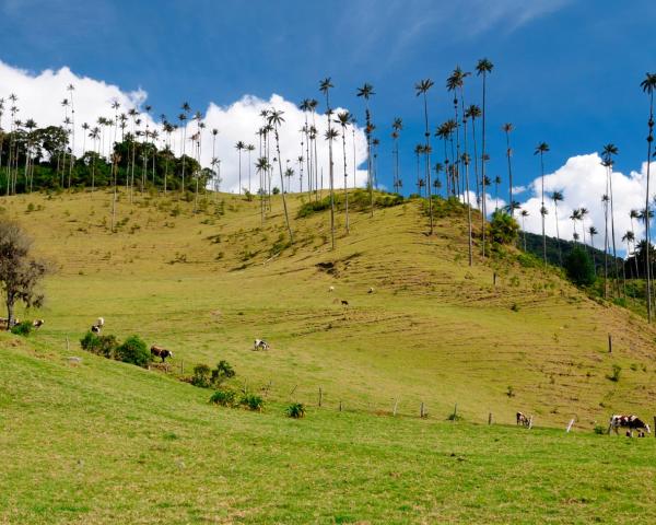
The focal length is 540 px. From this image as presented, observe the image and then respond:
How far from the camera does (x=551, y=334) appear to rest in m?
59.5

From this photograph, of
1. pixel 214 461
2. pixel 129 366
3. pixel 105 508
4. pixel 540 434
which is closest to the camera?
pixel 105 508

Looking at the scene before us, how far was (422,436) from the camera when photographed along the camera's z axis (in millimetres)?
29734

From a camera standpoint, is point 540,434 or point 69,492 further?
point 540,434

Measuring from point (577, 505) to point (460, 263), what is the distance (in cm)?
6263

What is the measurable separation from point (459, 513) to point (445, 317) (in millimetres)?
46153

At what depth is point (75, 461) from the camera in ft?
66.2

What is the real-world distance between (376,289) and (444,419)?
35534 millimetres

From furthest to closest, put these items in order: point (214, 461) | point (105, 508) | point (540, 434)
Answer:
point (540, 434), point (214, 461), point (105, 508)

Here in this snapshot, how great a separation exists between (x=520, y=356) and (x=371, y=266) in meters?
29.0

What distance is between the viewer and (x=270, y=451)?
23703 mm

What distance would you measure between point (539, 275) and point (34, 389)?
222ft

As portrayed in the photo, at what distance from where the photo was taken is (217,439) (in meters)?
25.0

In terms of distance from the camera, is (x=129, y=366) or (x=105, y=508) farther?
(x=129, y=366)

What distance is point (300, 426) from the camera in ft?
100

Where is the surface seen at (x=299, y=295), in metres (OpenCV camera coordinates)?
(-3.83, 4.41, 70.94)

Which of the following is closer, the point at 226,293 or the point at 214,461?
the point at 214,461

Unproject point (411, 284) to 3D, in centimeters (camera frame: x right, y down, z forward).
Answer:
(1121, 300, 7194)

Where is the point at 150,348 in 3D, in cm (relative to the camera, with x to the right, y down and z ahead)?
(-1609, 777, 4862)

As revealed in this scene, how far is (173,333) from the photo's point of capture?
58.4 metres

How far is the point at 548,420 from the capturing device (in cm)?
4262

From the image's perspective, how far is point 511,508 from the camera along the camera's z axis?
1667cm

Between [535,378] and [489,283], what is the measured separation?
22.2 metres
